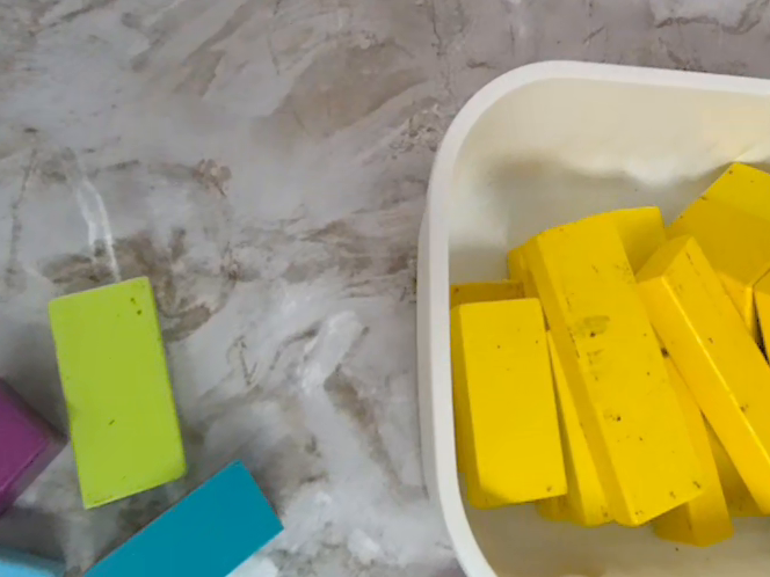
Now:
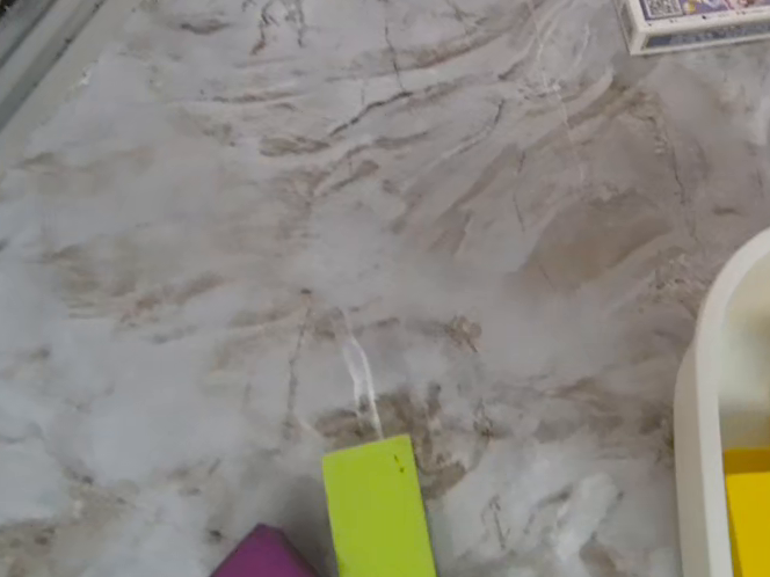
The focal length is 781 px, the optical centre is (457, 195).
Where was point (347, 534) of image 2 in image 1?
[77, 379]
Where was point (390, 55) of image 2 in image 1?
out of view
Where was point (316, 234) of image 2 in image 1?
[41, 68]
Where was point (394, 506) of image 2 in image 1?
[131, 350]
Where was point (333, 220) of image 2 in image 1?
[63, 54]
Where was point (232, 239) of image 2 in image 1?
out of view
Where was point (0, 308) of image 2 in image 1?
out of view
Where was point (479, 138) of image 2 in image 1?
out of view
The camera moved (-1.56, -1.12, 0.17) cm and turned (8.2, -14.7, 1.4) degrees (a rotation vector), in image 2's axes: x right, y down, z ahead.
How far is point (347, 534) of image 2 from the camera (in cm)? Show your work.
Same point in image 1: (77, 379)
Lens distortion: small, but non-square pixels can throw off triangulation
Depth by eye ≈ 23.9 cm
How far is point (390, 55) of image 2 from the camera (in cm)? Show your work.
Same point in image 1: out of view, so can't triangulate
Depth by eye ≈ 32.0 cm
